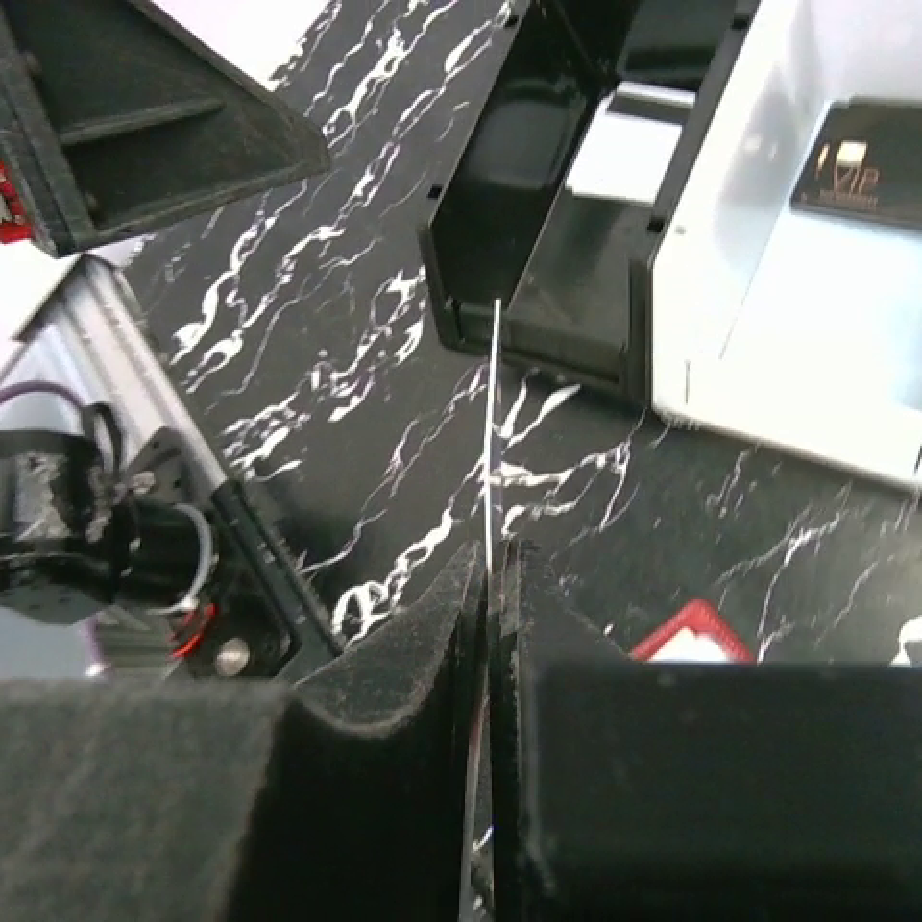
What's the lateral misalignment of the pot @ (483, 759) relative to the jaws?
No pot in view
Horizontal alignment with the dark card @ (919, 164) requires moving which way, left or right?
Right
